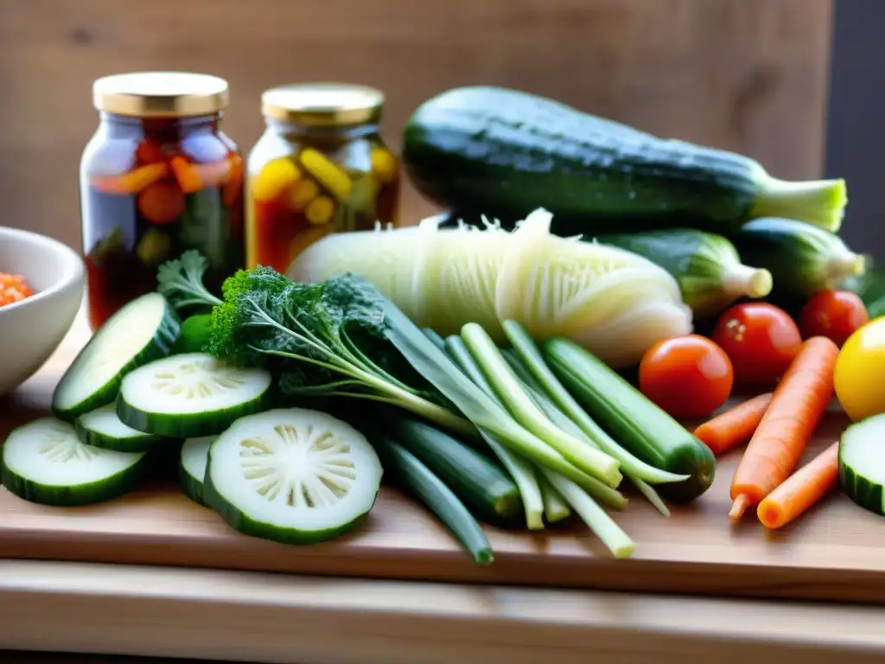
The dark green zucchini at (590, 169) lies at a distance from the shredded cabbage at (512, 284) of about 11.3 centimetres.
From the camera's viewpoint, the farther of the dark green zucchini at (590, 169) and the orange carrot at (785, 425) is the dark green zucchini.
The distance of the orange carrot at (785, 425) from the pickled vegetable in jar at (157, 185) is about 33.7 centimetres.
